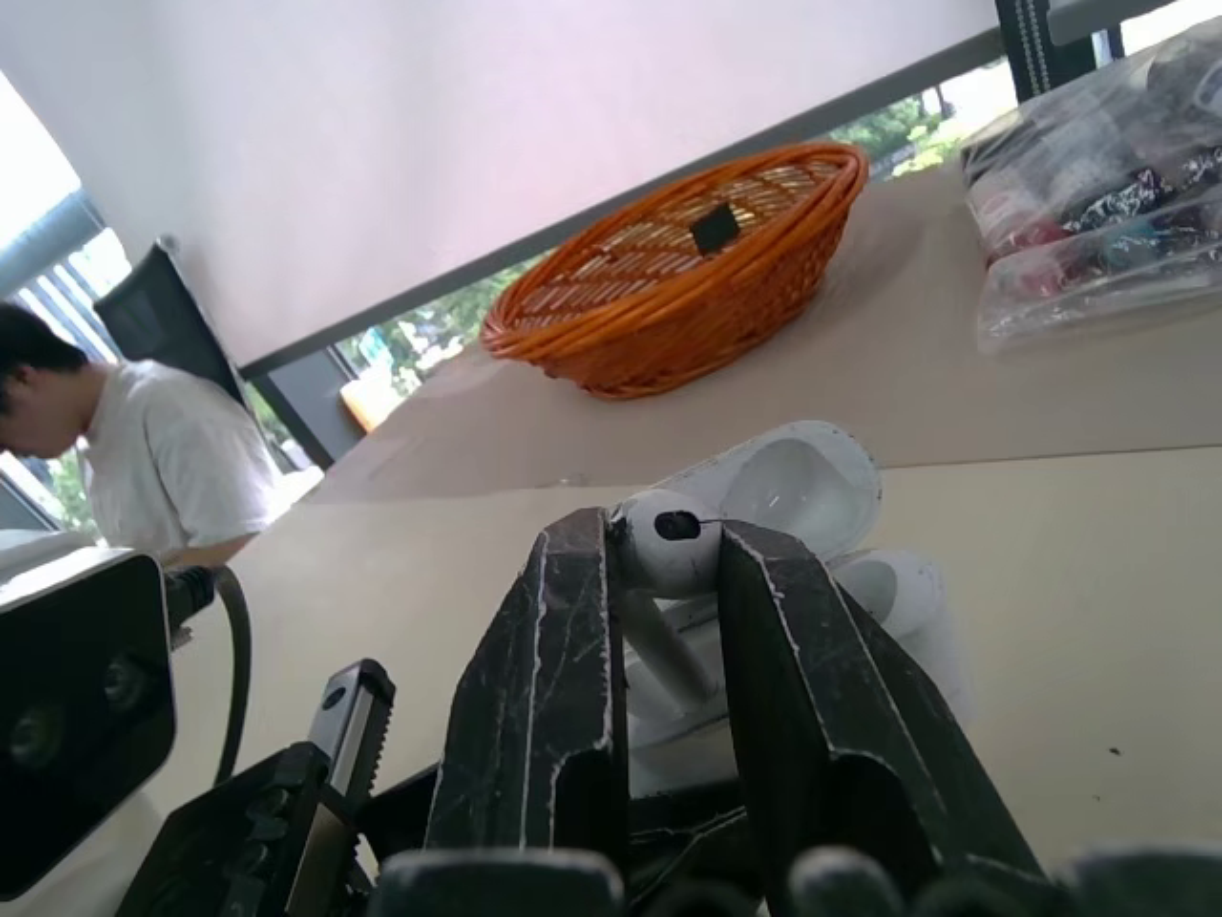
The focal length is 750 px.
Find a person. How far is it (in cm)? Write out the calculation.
Location: (134, 459)
Edge pixels: (94, 516), (154, 361)
Span in the image = sqrt((154 - 94)**2 + (516 - 361)**2) = 166 px
True span ~ 25.6 cm
Distance = focal length * true span / span in the image = 750 * 25.6 / 166 = 115.7 cm
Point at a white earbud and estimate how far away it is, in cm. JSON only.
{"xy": [663, 543], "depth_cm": 9.5}
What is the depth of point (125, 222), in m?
1.19
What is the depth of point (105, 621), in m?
0.12
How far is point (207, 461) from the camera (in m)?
1.10
